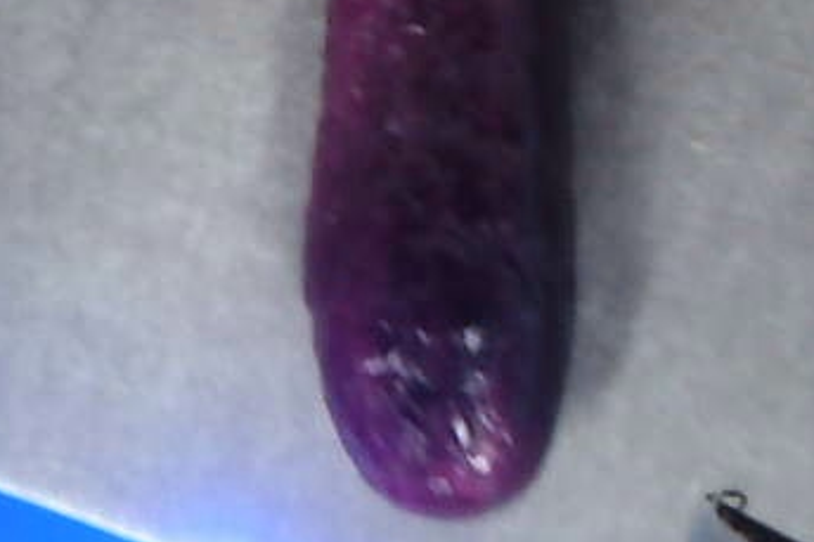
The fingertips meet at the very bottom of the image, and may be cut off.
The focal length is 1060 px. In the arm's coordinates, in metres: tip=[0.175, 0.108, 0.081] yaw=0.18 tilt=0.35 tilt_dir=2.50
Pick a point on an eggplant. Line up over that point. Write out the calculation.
Eggplant: at (446, 131)
Spot straight below the gripper: (388, 450)
Error right in the image ≈ 0.007 m
Error up in the image ≈ 0.051 m
Image right, in the arm's axes = (cos(yaw), sin(yaw)) = (cos(0.18), sin(0.18)) = (0.984, 0.179)
Image up, in the arm's axes = (-sin(yaw), cos(yaw)) = (-0.179, 0.984)
Move = error right × image right + error up × image up = 0.007 × (0.984, 0.179) + 0.051 × (-0.179, 0.984) = (-0.002, 0.051) m
Goal = tip + move = (0.175, 0.108) + (-0.002, 0.051) = (0.173, 0.159) m
Length of the move = √((-0.002)² + 0.051²) = 0.051 m
Lined up before the move (within 0.02 m)? 0.051 ≥ 0.02, so no
